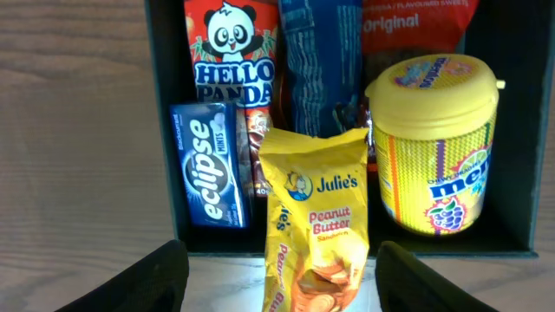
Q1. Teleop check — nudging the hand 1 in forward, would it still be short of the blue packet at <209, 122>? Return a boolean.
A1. true

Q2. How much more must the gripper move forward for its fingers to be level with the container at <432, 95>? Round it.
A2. about 2 in

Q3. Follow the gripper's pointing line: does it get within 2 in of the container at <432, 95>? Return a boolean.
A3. false

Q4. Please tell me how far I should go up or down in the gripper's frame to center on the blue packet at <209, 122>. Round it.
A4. 1 in up

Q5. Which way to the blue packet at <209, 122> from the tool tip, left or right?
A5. left

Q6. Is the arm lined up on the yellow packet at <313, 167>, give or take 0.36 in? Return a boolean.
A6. false

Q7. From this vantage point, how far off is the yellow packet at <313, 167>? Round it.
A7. about 5 in

